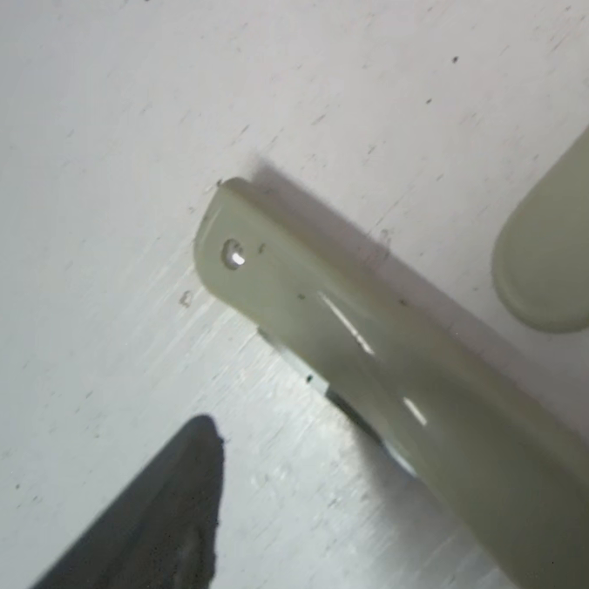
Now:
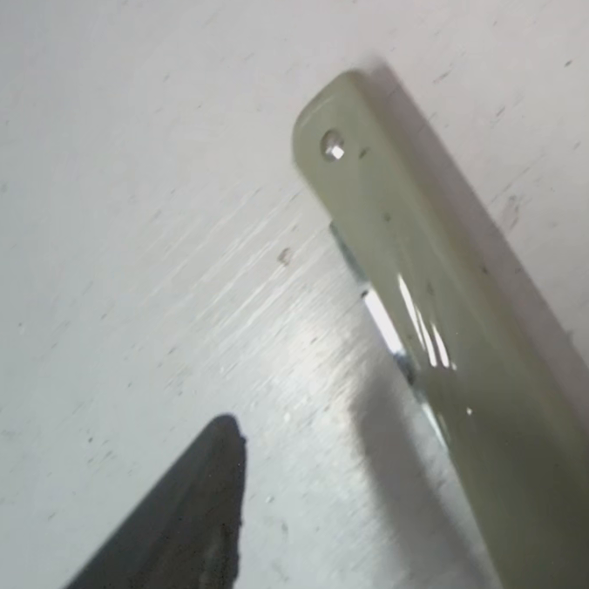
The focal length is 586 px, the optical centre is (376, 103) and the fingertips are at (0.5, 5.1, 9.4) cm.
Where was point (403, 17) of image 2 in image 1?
[282, 64]
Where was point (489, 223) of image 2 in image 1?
[382, 253]
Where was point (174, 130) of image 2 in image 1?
[81, 183]
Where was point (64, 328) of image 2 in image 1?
out of view
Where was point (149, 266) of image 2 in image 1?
[64, 315]
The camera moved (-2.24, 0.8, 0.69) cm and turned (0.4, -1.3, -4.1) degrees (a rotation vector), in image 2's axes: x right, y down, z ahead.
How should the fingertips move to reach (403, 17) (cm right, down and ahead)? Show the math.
Match in image 1: (282, 64)
Lens distortion: small
With the camera's turn undone = (282, 64) rotated by (-0.4, 1.3, 4.1) degrees = (298, 62)
Shift in x = 298 − 403 = -105 px
Pixels from centre = 298 − 376 = -78 px
Depth = (focal length × move right − pixels from centre × move ahead) ÷ shift = (586 × (-2.24) − (-78) × 0.69) ÷ (-105) = (-1312.64 − (-53.82)) ÷ (-105) = -1258.82 ÷ (-105) = 12.0 cm
Right of the camera ≈ 0.6 cm
Down from the camera ≈ -1.6 cm
Offset = (right, down, depth) − fingertips = (0.6, -1.6, 12.0) − (0.5, 5.1, 9.4) = (0.1, -6.7, 2.6) cm
If I closed now, would that point be between the fingertips? no
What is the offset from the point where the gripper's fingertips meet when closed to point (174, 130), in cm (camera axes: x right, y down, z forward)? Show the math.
Match in image 1: (81, 183)
Lens distortion: small
With the camera's turn undone = (81, 183) rotated by (-0.4, 1.3, 4.1) degrees = (92, 166)
Shift in x = 92 − 174 = -82 px
Pixels from centre = 92 − 376 = -284 px
Depth = (focal length × move right − pixels from centre × move ahead) ÷ shift = (586 × (-2.24) − (-284) × 0.69) ÷ (-82) = (-1312.64 − (-195.96)) ÷ (-82) = -1116.68 ÷ (-82) = 13.6 cm
Right of the camera = (x − centre x) × depth ÷ focal length = (174 − 376) × 13.6 ÷ 586 = -4.7 cm
Down from the camera = (y − centre y) × depth ÷ focal length = (130 − 103) × 13.6 ÷ 586 = 0.6 cm
Offset = (right, down, depth) − fingertips = (-4.7, 0.6, 13.6) − (0.5, 5.1, 9.4) = (-5.2, -4.5, 4.2) cm
If I closed now, would that point be between the fingertips? no
